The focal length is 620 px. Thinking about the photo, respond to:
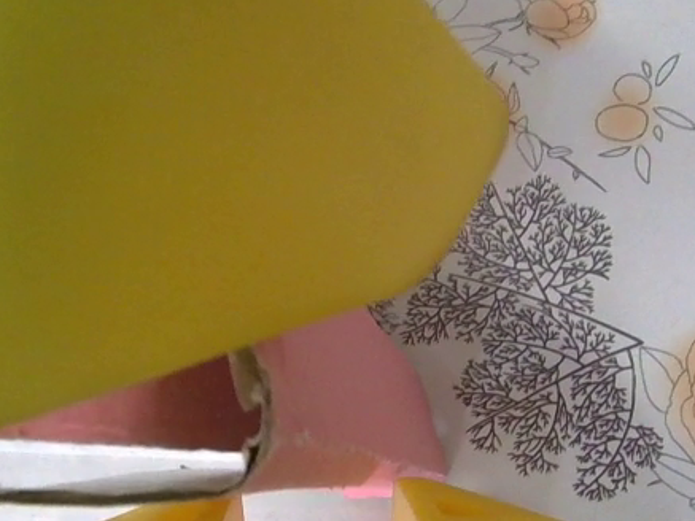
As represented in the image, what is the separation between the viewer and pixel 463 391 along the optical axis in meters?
0.164

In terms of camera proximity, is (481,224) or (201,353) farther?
(481,224)

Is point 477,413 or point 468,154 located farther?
point 477,413

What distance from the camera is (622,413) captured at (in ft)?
0.500

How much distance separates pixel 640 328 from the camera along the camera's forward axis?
156 mm

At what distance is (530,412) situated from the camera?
0.519 ft

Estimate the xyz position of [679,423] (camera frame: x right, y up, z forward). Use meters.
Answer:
(0.078, -0.038, 0.148)

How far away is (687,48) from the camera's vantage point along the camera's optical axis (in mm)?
172

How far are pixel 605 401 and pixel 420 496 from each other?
8.9cm

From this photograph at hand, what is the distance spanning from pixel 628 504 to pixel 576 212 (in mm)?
73

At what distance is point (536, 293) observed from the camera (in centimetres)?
16.6

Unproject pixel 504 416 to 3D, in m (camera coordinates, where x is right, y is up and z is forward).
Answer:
(0.040, -0.040, 0.160)

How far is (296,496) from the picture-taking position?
169 millimetres

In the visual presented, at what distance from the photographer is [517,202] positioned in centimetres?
17.4

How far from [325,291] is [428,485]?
5.6cm

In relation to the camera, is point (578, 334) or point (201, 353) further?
point (578, 334)

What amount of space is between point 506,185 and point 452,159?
136mm

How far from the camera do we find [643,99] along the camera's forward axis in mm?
172

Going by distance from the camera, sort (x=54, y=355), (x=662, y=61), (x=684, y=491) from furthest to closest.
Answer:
(x=662, y=61)
(x=684, y=491)
(x=54, y=355)

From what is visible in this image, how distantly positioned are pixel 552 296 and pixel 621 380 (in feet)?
0.086

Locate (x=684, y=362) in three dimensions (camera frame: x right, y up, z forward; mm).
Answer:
(80, -25, 152)

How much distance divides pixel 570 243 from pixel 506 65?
5.7cm

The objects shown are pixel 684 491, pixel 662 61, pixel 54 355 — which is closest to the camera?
pixel 54 355
